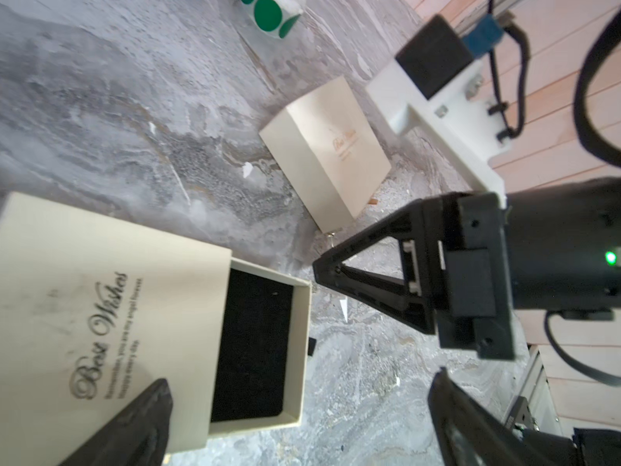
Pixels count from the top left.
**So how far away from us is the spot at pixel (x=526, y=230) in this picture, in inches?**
roughly 4.5 in

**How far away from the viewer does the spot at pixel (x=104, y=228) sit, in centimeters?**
roughly 9.5 cm

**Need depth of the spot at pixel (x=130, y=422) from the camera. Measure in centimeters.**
roughly 7.0 cm

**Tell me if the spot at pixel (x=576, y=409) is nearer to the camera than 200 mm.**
no

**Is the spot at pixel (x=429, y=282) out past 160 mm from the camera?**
no

